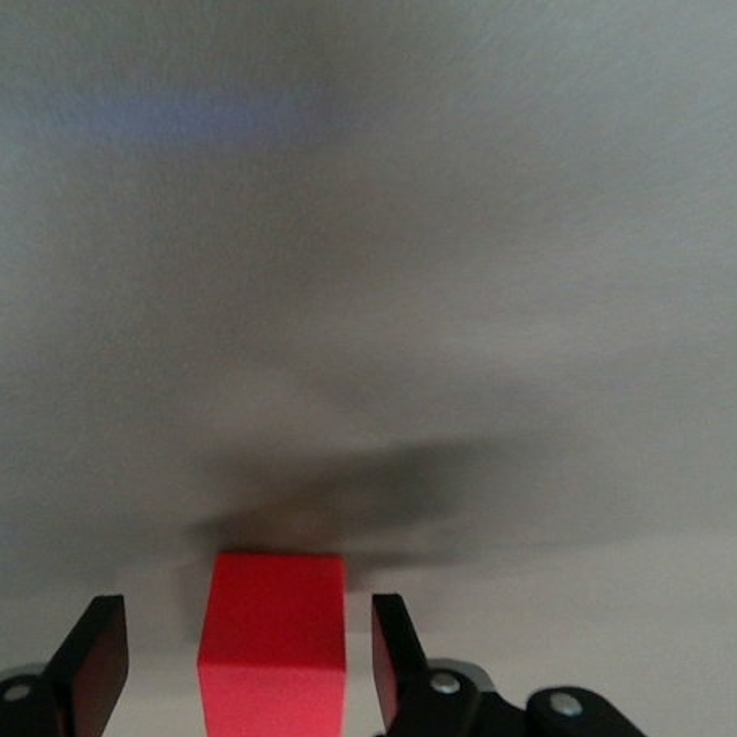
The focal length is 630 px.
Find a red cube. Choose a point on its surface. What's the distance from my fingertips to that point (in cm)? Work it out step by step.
Where the fingertips would meet: pixel (247, 619), depth ≈ 16.4 cm
Red cube: pixel (272, 648), depth ≈ 15.0 cm
Forward = object depth − fingertip depth = 15.0 − 16.4 = -1.4 cm
Right of the fingertips ≈ 0.7 cm
Down from the fingertips ≈ 0.2 cm
Total distance = √(forward² + right² + down²) = √((-1.4)² + 0.7² + 0.2²) = 1.6 cm
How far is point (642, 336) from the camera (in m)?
0.131
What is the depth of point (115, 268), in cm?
12.9
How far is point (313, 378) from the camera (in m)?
0.141
